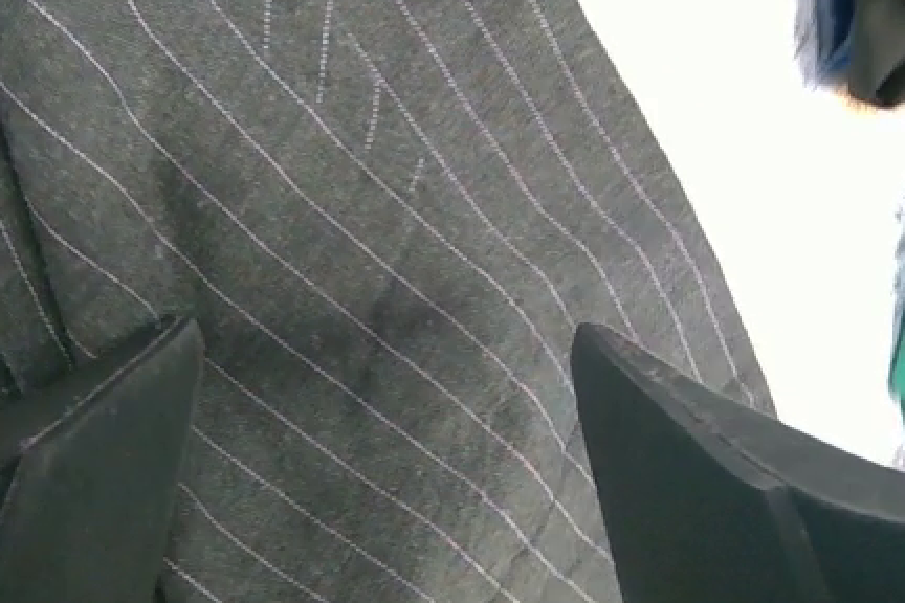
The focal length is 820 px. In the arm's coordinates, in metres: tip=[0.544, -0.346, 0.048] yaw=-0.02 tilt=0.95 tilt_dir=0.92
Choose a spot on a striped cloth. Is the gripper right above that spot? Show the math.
Striped cloth: at (260, 109)
Going straight down, the gripper lands at: (314, 315)
Gap right in the picture ~ -0.012 m
Gap up in the picture ~ 0.041 m
Picture right, in the arm's axes = (cos(yaw), sin(yaw)) = (cos(-0.02), sin(-0.02)) = (1.000, -0.020)
Picture up, in the arm's axes = (-sin(yaw), cos(yaw)) = (0.020, 1.000)
Move = gap right * picture right + gap up * picture up = -0.012 * (1.000, -0.020) + 0.041 * (0.020, 1.000) = (-0.011, 0.041) m
Goal = tip + move = (0.544, -0.346) + (-0.011, 0.041) = (0.533, -0.305) m
Distance to move = sqrt((-0.011)**2 + 0.041**2) = 0.042 m
Lined up (within 0.02 m)? 0.042 >= 0.02, so no
